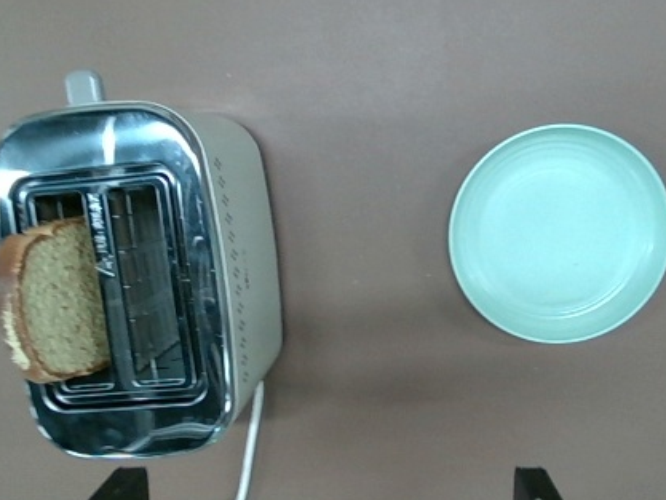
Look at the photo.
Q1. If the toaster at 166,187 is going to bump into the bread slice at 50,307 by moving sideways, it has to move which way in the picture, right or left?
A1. left

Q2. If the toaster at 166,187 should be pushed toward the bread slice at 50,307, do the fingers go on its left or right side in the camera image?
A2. right

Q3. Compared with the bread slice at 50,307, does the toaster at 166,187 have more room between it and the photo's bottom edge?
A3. yes

